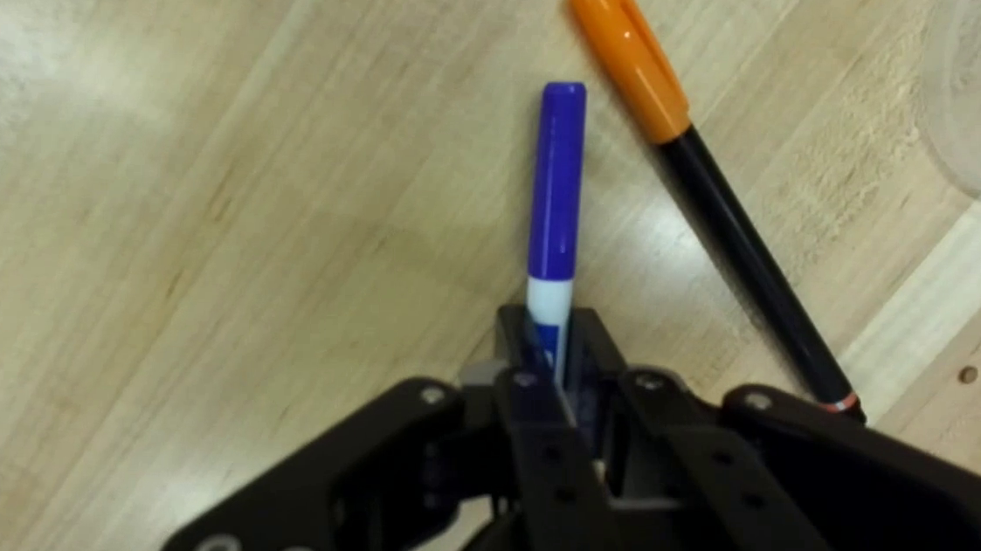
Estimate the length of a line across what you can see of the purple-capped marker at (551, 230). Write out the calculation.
Real size ≈ 1.1 cm
Edge pixels: (529, 229), (577, 233)
Apparent size = √((577 - 529)² + (233 - 229)²) = 48 px
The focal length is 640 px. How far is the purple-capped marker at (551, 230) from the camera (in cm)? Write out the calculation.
Distance from the camera = focal length × real size / apparent size = 640 × 1.1 / 48 = 14.7 cm
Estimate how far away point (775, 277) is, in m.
0.17
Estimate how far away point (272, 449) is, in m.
0.17
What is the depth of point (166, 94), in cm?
14.4
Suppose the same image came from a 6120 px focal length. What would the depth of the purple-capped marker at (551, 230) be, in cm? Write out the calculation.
Distance from the camera = focal length × real size / apparent size = 6120 × 1.1 / 48 = 140.3 cm
